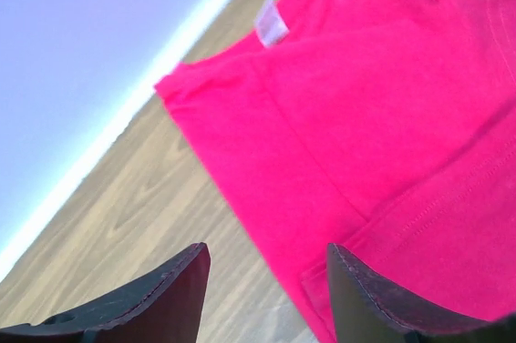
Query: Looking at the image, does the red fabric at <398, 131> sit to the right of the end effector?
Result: Yes.
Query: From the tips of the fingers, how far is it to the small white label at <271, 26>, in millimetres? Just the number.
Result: 213
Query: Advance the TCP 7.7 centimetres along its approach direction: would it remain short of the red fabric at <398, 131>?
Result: Yes.
